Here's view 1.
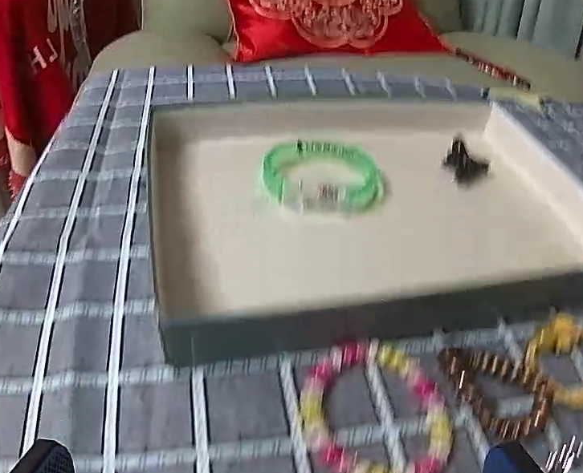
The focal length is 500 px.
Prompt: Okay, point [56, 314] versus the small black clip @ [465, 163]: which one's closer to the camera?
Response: point [56, 314]

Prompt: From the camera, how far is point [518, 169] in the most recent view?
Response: 377 millimetres

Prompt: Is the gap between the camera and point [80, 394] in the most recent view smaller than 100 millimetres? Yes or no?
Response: no

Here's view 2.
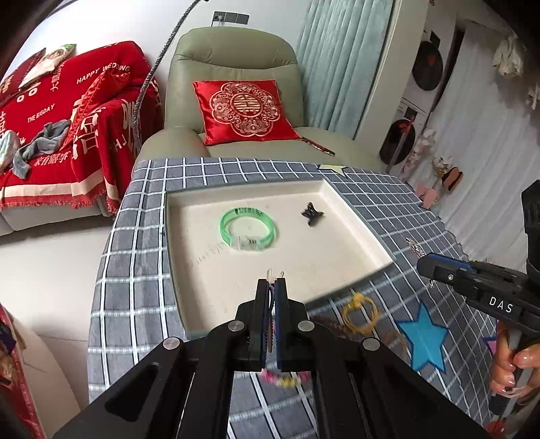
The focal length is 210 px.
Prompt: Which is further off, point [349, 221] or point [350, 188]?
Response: point [350, 188]

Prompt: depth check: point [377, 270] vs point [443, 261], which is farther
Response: point [377, 270]

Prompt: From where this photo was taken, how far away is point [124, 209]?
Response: 271 millimetres

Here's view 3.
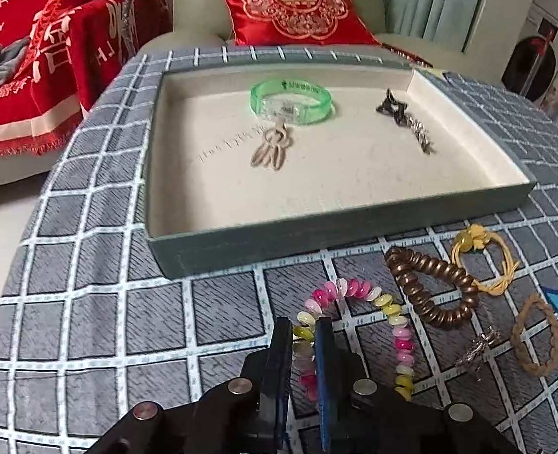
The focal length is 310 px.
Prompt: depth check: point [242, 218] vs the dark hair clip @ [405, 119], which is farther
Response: the dark hair clip @ [405, 119]

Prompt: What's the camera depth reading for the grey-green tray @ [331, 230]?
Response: 161 millimetres

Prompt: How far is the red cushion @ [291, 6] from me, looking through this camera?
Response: 690 millimetres

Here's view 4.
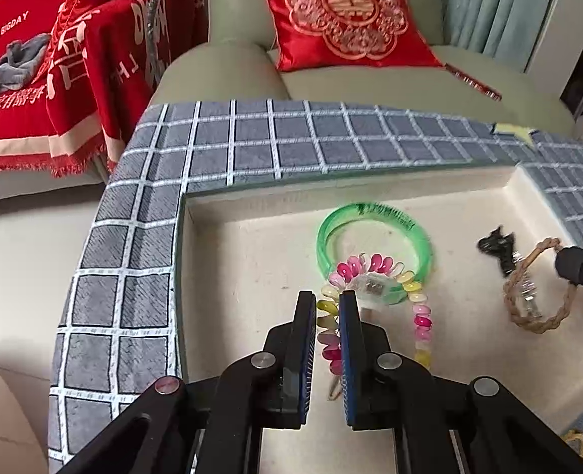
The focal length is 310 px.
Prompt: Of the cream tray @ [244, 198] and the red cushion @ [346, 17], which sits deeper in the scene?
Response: the red cushion

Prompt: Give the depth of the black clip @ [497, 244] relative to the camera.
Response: 193 millimetres

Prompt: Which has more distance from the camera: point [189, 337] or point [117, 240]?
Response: point [117, 240]

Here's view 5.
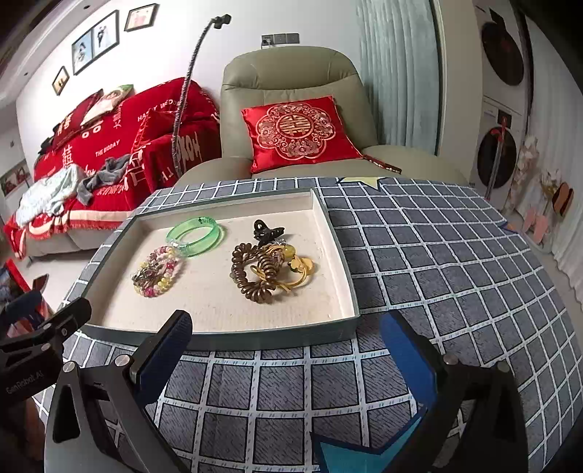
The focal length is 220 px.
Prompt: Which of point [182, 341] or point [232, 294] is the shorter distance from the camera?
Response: point [182, 341]

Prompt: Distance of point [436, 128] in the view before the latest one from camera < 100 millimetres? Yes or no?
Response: no

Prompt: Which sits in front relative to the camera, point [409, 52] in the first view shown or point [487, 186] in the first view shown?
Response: point [487, 186] in the first view shown

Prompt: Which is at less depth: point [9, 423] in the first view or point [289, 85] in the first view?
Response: point [9, 423] in the first view

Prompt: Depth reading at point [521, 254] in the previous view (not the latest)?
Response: 205 millimetres

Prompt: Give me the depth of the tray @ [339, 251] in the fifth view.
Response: 203 millimetres

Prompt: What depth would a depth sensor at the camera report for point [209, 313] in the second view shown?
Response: 200 millimetres

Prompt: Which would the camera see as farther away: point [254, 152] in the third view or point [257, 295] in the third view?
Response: point [254, 152] in the third view

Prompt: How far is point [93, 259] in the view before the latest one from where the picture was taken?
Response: 193 millimetres

